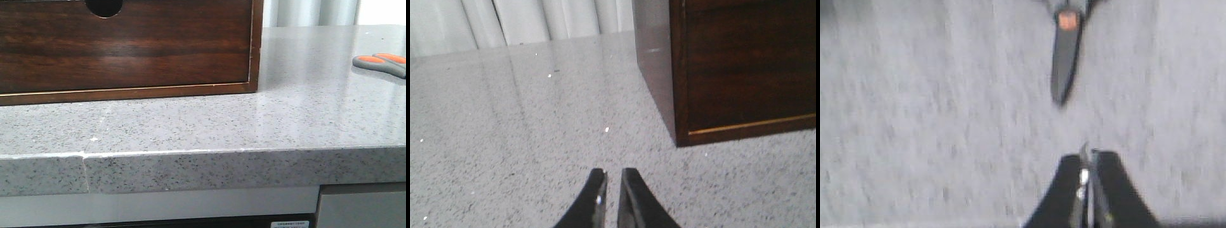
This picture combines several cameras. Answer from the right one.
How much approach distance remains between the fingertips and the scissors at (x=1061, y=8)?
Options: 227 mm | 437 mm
227 mm
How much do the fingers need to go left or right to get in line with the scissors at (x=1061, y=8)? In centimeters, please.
1.5 cm left
